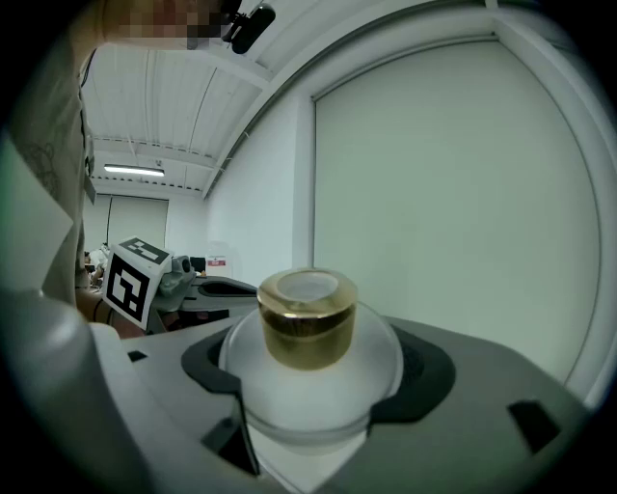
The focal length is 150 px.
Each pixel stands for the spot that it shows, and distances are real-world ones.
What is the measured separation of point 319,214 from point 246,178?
1001mm

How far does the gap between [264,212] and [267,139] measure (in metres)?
0.70

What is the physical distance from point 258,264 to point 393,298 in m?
0.90

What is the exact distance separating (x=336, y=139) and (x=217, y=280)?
3.199 ft

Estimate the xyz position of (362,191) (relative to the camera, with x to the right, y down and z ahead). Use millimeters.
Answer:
(263, -268, 675)

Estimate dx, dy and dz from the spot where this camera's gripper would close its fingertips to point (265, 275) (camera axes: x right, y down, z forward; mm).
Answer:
(-302, 156, 883)

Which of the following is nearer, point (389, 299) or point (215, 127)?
point (389, 299)

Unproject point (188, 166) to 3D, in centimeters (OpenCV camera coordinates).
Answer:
(-238.4, -156.0, 217.2)

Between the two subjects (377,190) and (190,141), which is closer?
(377,190)

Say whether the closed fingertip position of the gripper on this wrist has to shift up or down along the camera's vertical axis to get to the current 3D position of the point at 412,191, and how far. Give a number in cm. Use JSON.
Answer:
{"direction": "up", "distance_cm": 28.0}

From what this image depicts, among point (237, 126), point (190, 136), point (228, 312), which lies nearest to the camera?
point (228, 312)

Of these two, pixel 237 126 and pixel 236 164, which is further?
pixel 236 164

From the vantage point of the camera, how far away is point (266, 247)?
0.99 meters

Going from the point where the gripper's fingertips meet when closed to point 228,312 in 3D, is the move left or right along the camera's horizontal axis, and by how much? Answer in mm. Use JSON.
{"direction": "left", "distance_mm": 78}

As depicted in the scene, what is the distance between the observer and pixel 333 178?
80.0cm

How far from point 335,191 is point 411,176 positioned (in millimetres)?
399

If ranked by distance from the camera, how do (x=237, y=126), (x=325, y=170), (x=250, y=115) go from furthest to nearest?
(x=237, y=126)
(x=250, y=115)
(x=325, y=170)

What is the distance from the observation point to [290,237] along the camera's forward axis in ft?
2.63

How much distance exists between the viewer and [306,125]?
85.9cm

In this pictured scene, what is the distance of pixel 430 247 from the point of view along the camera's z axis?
1.552 ft

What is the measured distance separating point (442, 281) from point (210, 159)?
3185 millimetres

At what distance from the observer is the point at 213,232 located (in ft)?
8.14

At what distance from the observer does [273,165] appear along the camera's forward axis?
981 millimetres

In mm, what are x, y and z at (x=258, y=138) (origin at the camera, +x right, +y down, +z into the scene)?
(-512, -1081, 1235)

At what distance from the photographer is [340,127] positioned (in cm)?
75.8

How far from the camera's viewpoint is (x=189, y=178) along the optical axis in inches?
104.33

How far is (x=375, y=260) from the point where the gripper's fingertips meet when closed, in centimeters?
60.3
